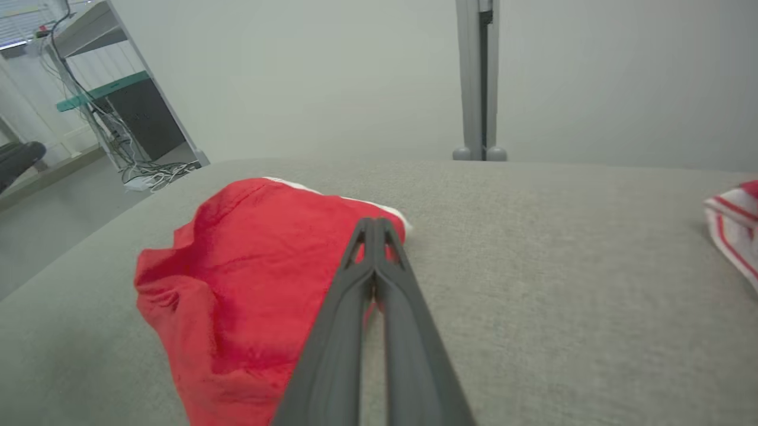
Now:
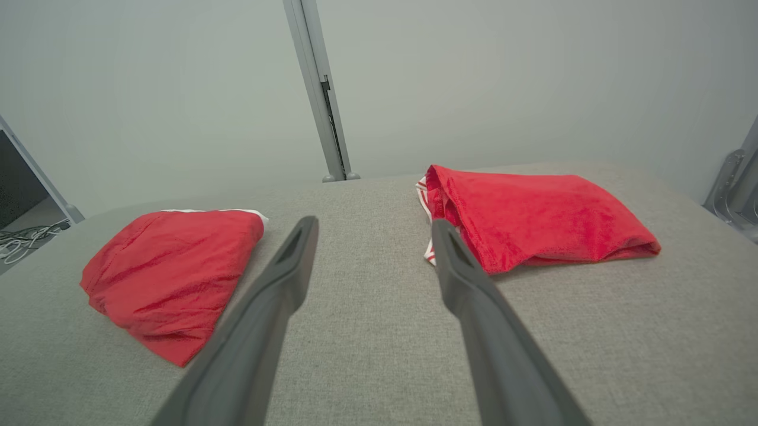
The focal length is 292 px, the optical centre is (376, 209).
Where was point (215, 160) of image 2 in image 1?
[331, 115]
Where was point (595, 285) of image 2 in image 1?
out of view
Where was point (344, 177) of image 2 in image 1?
[484, 153]
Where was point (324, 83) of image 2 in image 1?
[485, 13]
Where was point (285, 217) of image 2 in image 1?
[425, 216]
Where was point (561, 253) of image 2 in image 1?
out of view
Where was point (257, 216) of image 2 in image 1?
[396, 220]
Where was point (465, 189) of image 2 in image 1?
out of view
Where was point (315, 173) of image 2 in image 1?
[446, 142]
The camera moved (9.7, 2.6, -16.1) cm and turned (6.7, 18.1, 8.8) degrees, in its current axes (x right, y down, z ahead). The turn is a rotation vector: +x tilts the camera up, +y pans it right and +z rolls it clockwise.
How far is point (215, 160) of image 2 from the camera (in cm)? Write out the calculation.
In image 1: (331, 115)
Lens distortion: small
Without the rotation = (331, 115) rotated by (-6.7, -18.1, -8.8) degrees = (218, 159)
Parallax in x = 218 - 215 = 3 px, too small to triangulate
Depth by eye: about 84.5 cm
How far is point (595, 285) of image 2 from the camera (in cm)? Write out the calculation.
In image 1: out of view, so can't triangulate
Depth by eye: about 25.8 cm
